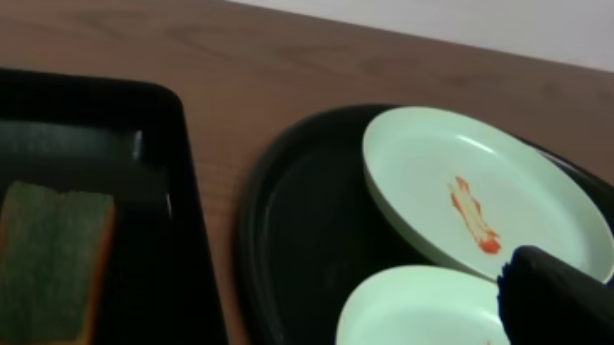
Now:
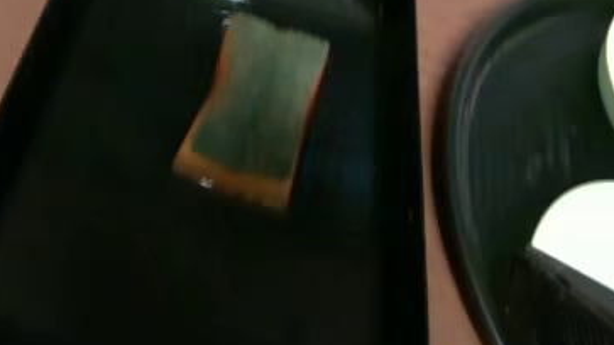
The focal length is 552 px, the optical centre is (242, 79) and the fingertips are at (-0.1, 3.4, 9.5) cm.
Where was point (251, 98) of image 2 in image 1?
[32, 261]
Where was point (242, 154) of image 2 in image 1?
[27, 323]
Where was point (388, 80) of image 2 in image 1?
[179, 223]
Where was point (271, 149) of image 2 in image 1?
[58, 310]
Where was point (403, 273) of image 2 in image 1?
out of view
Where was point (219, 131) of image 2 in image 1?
out of view
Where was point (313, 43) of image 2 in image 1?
[96, 198]
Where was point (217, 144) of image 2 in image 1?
out of view
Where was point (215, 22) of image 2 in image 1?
out of view
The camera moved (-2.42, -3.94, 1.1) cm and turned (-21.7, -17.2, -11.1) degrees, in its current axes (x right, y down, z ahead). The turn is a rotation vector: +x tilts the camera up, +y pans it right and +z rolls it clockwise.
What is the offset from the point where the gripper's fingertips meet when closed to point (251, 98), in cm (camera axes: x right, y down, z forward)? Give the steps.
Same point in image 1: (32, 261)
Lens distortion: small
With the camera's turn undone = (32, 261) rotated by (21.7, 17.2, 11.1) degrees = (204, 17)
Disparity in y = 17 - 98 = -81 px
Pixels from centre = 17 - 79 = -62 px
Depth = (focal length * move down - pixels from centre * move ahead) / disparity = (552 * (-3.94) - (-62) * 1.1) / (-81) = (-2174.88 - (-68.2)) / (-81) = -2106.68 / (-81) = 26.0 cm
Right of the camera = (x - centre x) * depth / focal length = (251 - 242) * 26.0 / 552 = 0.4 cm
Down from the camera = (y - centre y) * depth / focal length = (98 - 79) * 26.0 / 552 = 0.9 cm
From the fingertips = (right, down, depth) - fingertips = (0.4, 0.9, 26.0) - (-0.1, 3.4, 9.5) = (0.5, -2.5, 16.5) cm
Between the fingers? no
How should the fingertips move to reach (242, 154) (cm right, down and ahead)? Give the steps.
Same point in image 1: (27, 323)
Lens distortion: small
With the camera's turn undone = (27, 323) rotated by (21.7, 17.2, 11.1) degrees = (194, 67)
Disparity in y = 67 - 154 = -87 px
Pixels from centre = 67 - 79 = -12 px
Depth = (focal length * move down - pixels from centre * move ahead) / disparity = (552 * (-3.94) - (-12) * 1.1) / (-87) = (-2174.88 - (-13.2)) / (-87) = -2161.68 / (-87) = 24.8 cm
Right of the camera = (x - centre x) * depth / focal length = (242 - 242) * 24.8 / 552 = 0.0 cm
Down from the camera = (y - centre y) * depth / focal length = (154 - 79) * 24.8 / 552 = 3.4 cm
From the fingertips = (right, down, depth) - fingertips = (0.0, 3.4, 24.8) - (-0.1, 3.4, 9.5) = (0.1, 0.0, 15.3) cm
Between the fingers? no
